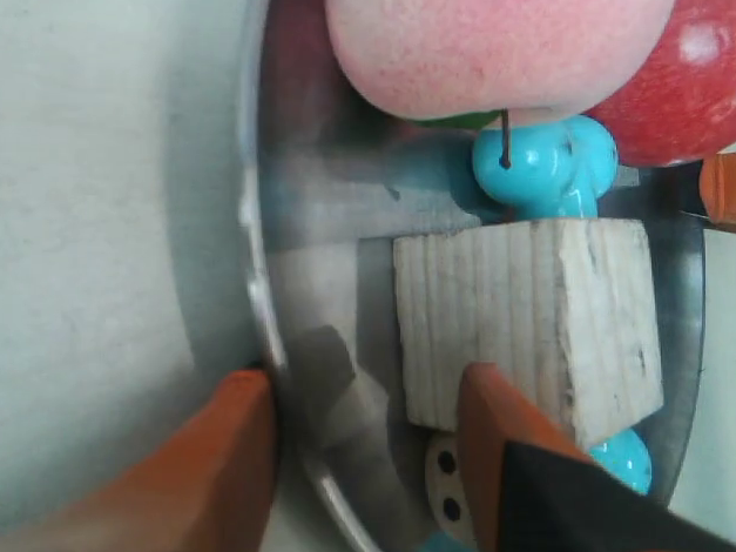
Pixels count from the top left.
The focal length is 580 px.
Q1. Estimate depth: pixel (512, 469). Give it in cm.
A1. ~8 cm

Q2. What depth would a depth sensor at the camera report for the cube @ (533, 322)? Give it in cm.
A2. ~12 cm

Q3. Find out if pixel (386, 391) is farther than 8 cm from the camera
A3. yep

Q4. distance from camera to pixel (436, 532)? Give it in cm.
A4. ~15 cm

